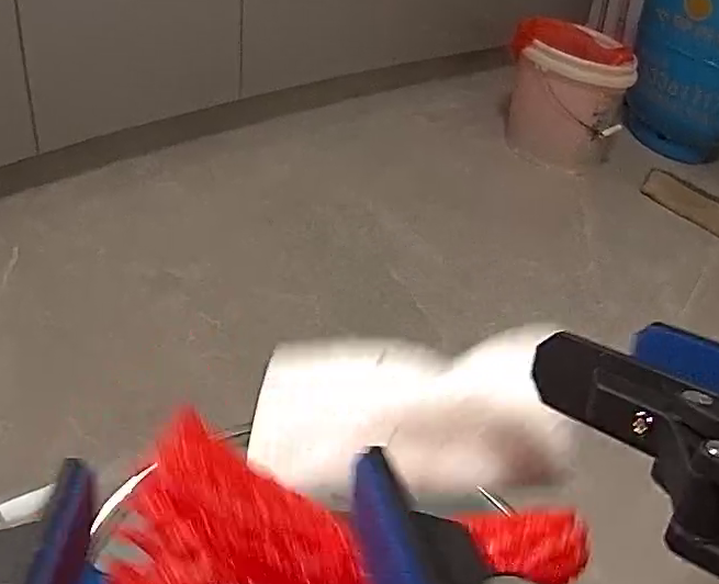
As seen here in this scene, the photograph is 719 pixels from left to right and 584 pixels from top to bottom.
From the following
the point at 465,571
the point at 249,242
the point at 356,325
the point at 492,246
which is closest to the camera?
the point at 465,571

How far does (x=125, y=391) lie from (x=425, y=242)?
0.555 m

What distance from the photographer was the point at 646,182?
1.425m

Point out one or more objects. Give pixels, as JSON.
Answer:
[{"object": "blurred red net scrap", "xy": [226, 558]}]

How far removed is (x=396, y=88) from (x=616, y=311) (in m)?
0.777

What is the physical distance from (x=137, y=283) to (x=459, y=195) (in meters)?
0.617

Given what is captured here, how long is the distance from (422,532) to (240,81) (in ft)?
4.069

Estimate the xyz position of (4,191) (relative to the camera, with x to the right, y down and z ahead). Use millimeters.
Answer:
(-604, -178, 1046)

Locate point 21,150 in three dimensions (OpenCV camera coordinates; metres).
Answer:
(-0.555, -0.241, 1.014)

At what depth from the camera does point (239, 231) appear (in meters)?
1.089

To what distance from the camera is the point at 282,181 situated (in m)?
1.207

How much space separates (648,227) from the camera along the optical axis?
128.6cm

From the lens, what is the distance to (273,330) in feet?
3.068

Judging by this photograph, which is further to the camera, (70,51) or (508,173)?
(508,173)

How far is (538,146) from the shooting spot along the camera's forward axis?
1379 millimetres

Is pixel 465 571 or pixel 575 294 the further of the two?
pixel 575 294

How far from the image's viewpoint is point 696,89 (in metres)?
1.390

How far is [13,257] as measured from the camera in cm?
96.1
